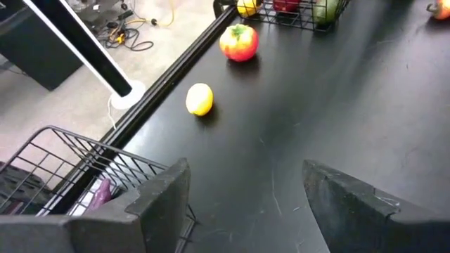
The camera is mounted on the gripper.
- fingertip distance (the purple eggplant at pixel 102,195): 35.6 centimetres
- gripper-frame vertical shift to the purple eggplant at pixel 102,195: down 17.8 centimetres
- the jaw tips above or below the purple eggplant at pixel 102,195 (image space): above
